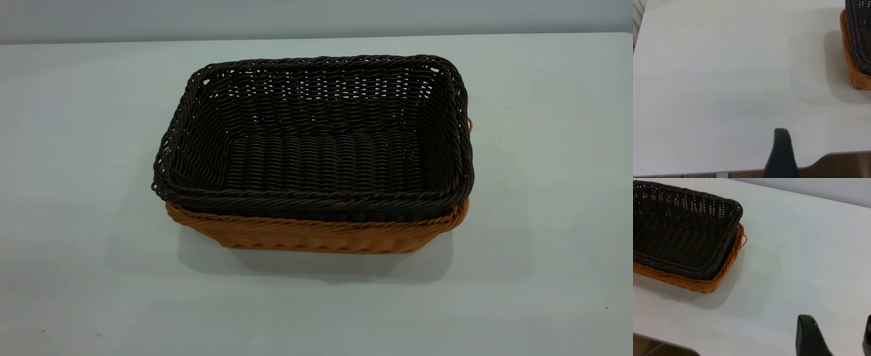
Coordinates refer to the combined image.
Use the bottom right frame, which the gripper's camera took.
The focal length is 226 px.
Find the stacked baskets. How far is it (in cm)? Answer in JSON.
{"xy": [677, 233], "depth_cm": 61.9}
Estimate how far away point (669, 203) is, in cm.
59.2
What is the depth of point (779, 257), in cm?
60.0
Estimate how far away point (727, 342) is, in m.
0.468
